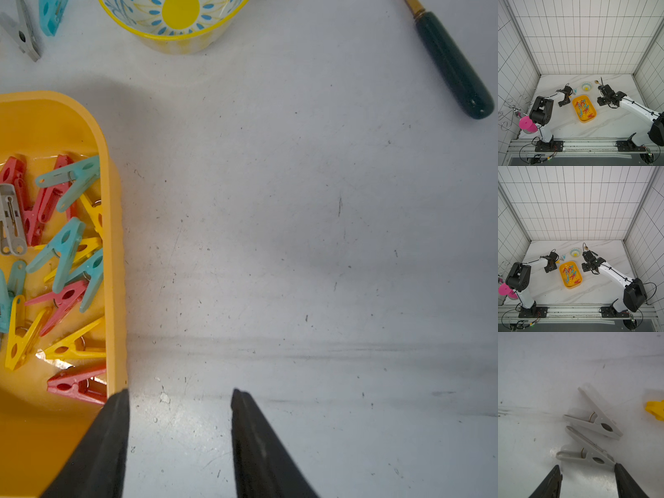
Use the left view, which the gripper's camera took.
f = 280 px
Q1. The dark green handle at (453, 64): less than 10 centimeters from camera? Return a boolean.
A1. False

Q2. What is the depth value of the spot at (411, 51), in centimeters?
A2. 26.2

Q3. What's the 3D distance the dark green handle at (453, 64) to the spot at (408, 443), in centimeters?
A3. 26.5

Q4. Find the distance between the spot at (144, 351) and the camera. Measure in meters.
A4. 0.218

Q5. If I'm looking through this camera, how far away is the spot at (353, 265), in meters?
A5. 0.244

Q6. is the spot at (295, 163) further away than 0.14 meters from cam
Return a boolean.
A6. True

